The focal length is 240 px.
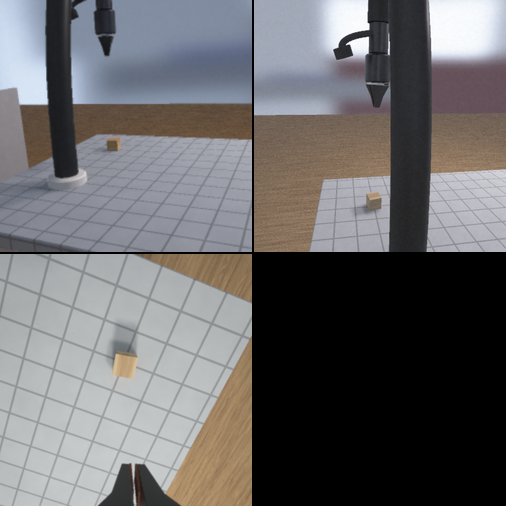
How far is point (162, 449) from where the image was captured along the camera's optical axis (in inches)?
17.24

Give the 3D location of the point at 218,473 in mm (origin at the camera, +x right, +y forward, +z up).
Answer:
(454, 1190, -460)

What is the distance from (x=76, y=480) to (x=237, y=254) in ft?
3.135

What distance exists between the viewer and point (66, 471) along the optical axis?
1.467ft

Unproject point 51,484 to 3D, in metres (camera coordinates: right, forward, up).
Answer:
(-0.147, 0.455, -0.205)

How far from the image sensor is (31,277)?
0.353 meters

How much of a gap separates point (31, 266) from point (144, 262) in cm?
16.5

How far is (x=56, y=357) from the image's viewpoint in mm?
387

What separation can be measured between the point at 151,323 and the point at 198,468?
1.007 m

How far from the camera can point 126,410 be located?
0.415 meters

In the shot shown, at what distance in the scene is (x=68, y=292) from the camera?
360mm

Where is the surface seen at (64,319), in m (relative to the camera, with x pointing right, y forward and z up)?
(-0.097, 0.371, 0.094)

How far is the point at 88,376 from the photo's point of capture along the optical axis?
39.7 centimetres

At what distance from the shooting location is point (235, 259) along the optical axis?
0.931 m

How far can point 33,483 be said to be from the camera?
17.85 inches
